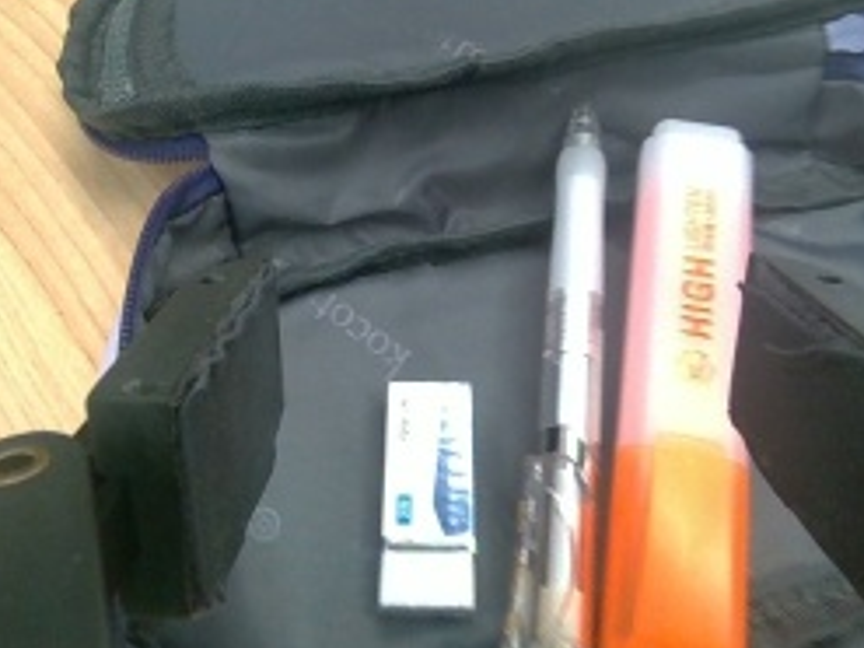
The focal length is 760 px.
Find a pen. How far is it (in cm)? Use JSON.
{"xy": [543, 639], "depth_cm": 13.0}
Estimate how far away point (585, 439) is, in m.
0.145
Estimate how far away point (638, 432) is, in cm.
14.4
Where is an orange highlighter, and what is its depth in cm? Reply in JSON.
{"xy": [673, 590], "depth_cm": 12.7}
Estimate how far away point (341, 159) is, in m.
0.181
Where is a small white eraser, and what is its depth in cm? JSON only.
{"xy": [425, 576], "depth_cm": 13.9}
